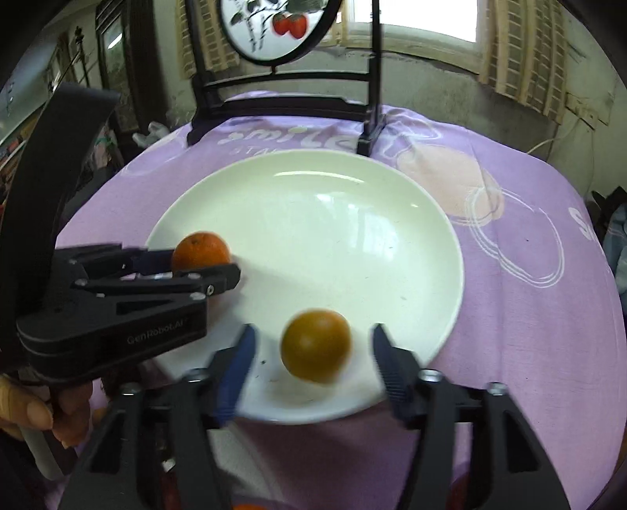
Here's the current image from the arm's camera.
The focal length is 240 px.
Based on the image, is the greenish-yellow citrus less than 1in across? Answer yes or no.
no
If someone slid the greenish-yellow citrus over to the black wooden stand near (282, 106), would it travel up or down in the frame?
up
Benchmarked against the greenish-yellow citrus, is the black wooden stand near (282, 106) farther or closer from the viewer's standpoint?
farther
